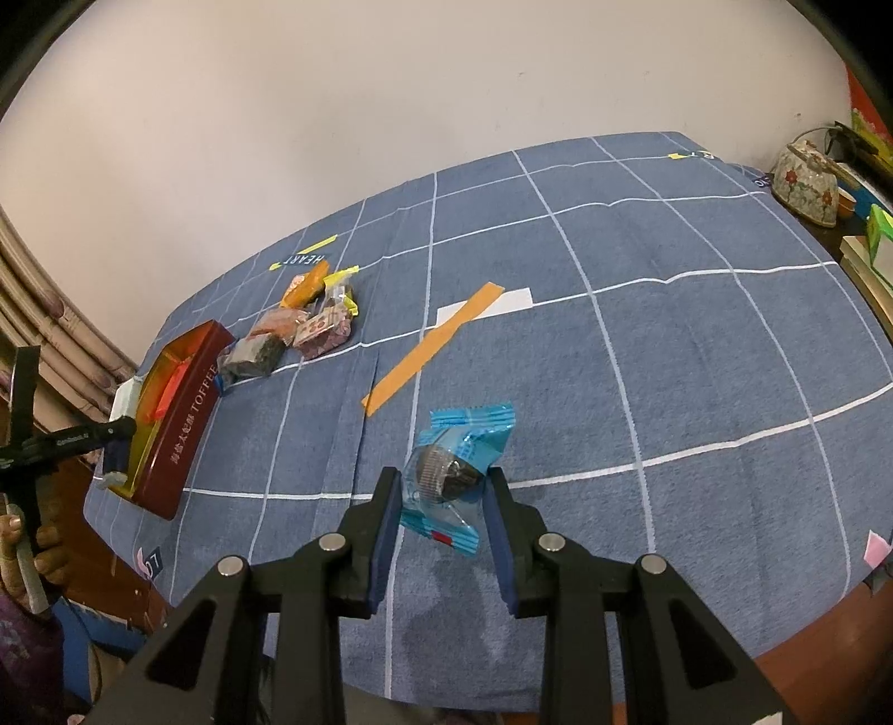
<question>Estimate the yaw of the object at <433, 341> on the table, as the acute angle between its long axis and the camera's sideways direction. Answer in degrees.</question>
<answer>41</answer>
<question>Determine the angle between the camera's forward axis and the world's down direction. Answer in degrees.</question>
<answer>44</answer>
